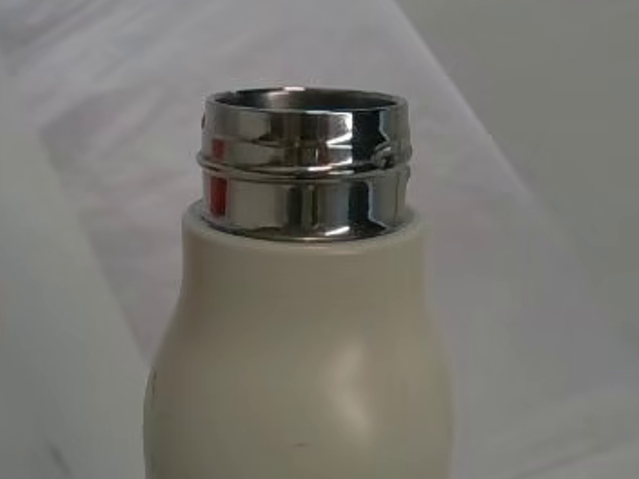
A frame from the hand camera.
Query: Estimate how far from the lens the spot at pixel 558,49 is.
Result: About 29.6 in.
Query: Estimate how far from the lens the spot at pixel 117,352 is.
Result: About 18.6 in.
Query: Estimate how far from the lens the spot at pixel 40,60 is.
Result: About 26.1 in.
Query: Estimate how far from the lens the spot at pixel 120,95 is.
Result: About 25.2 in.
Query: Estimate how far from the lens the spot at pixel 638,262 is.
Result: About 29.0 in.
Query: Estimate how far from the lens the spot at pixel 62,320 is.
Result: About 16.9 in.
